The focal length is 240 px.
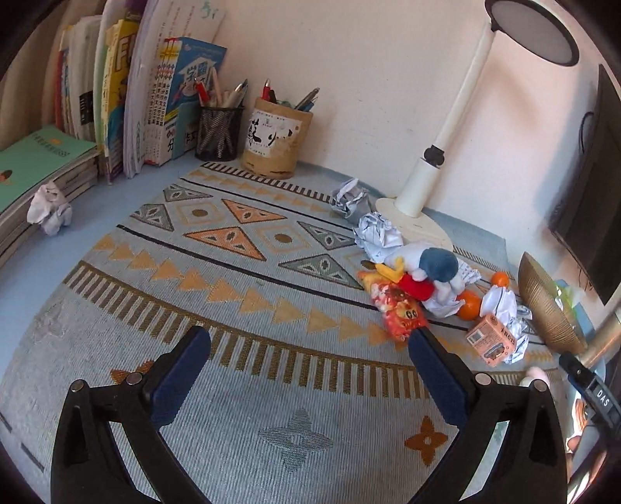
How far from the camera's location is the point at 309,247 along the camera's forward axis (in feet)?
0.848

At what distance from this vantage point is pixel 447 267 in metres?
0.187

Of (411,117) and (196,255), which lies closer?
(196,255)

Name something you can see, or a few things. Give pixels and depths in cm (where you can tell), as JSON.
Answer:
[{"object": "snack bag", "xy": [396, 310], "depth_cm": 19.2}, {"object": "carton", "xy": [493, 341], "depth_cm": 18.8}, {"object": "lone paper ball", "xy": [49, 207]}, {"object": "duck plush", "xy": [423, 268], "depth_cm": 19.9}]

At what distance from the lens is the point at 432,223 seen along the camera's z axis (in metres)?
0.402

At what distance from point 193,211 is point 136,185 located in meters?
0.113

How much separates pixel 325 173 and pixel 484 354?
394 millimetres

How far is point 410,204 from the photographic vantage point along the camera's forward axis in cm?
37.5

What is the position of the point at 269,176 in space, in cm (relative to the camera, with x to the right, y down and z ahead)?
(-6.1, -13.1, 36.2)

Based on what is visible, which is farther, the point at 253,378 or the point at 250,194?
the point at 250,194

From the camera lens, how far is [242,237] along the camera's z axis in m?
0.239

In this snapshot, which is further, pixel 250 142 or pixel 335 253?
pixel 250 142

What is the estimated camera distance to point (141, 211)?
21.8cm

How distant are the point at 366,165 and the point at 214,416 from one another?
17.57 inches

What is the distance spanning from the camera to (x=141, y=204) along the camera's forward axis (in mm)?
226

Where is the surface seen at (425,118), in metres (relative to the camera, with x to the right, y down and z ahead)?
(0.217, -0.259, 0.344)

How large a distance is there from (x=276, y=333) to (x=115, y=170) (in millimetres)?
321

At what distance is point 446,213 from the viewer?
1.493 ft
